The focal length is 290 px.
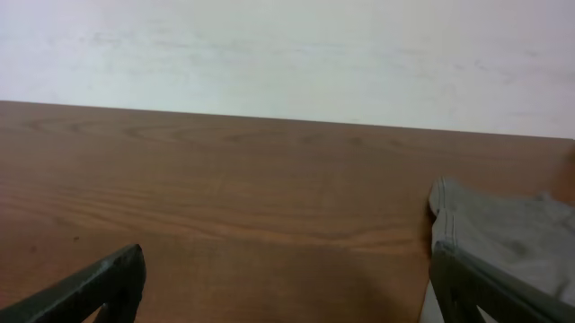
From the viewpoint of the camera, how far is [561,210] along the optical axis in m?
0.36

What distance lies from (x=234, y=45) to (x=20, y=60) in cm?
45.3

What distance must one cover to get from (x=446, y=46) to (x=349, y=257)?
430 mm

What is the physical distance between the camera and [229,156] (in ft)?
1.56

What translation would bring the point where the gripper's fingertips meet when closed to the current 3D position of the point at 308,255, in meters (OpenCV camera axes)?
(0.025, 0.066, 0.214)

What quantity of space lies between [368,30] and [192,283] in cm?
48.1

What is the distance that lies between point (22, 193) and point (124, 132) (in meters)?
0.19

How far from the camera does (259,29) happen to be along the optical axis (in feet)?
1.73

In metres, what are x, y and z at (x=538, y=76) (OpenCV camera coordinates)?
(0.464, -0.153, 0.528)

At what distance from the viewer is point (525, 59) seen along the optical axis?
1.693ft

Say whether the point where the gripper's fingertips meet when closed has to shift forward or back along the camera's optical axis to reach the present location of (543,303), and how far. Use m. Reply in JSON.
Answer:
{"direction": "back", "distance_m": 0.034}

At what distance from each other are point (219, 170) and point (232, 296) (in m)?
0.21

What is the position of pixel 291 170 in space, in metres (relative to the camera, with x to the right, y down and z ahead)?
(0.010, 0.016, 0.446)

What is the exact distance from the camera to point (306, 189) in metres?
0.41

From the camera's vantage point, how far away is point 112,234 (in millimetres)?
323

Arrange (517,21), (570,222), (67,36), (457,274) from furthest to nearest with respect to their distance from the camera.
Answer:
(67,36), (517,21), (570,222), (457,274)

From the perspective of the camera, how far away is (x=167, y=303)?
257 mm

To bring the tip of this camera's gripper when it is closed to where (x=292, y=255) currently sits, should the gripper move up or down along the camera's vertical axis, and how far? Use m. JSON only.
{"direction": "down", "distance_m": 0.066}

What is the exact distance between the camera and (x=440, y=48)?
1.700 ft

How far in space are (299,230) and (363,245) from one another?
7.3cm

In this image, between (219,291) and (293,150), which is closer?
(219,291)

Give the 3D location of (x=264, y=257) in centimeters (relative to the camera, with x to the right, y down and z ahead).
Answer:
(-2.1, 10.2, 30.4)

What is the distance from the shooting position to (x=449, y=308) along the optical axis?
82mm

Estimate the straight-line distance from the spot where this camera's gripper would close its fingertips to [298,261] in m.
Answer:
0.22

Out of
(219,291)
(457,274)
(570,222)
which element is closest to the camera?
(457,274)

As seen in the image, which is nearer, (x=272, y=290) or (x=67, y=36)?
(x=272, y=290)
